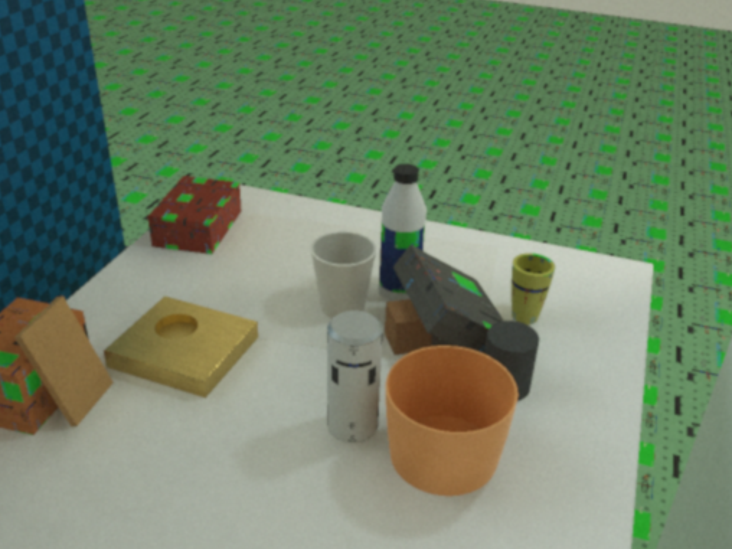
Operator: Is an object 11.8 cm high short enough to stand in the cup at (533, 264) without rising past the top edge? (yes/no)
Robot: no
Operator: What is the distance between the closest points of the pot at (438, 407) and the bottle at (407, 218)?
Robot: ~20.4 cm
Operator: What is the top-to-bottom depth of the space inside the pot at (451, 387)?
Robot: ~8.7 cm
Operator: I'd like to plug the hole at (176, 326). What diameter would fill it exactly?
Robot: ~4.9 cm
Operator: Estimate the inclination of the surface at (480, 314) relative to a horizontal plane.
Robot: ~34°
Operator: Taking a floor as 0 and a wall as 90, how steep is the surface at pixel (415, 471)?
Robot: ~83°
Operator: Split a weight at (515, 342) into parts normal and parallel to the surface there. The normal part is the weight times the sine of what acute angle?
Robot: ~90°
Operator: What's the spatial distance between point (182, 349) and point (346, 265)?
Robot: ~20.7 cm
